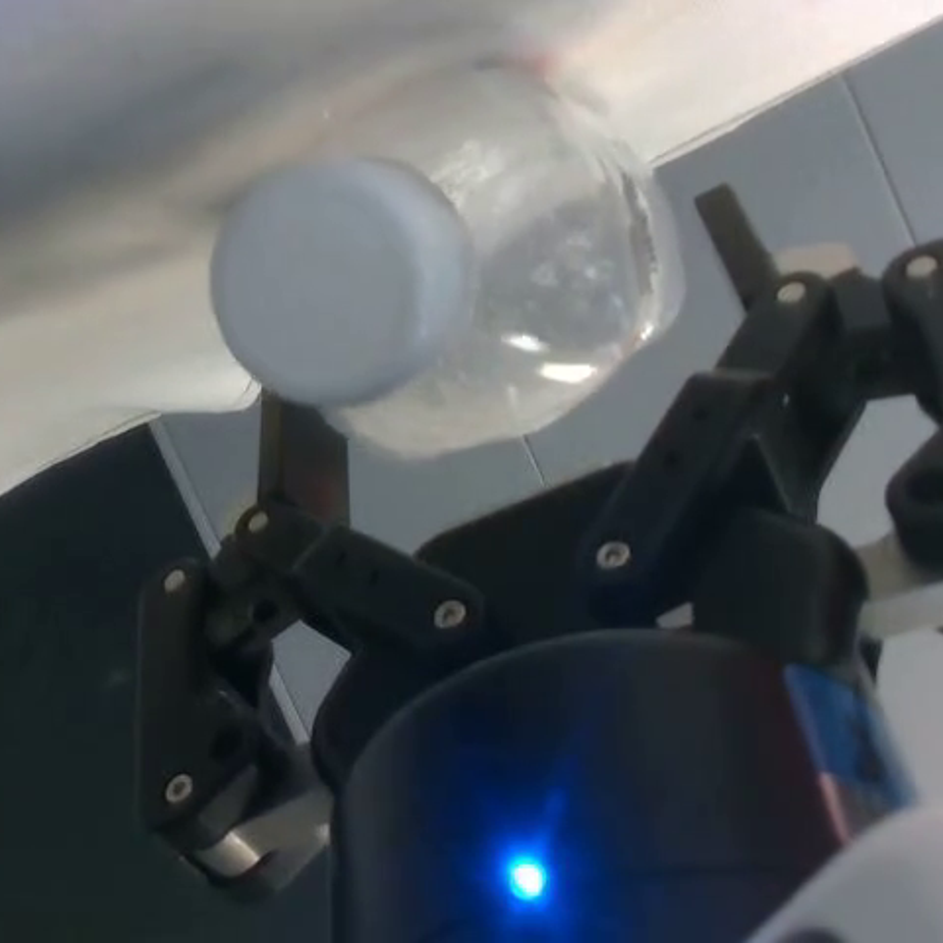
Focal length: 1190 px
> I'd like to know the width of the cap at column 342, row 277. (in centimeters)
about 3.3 cm
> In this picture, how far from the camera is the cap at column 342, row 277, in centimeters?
about 14.9 cm
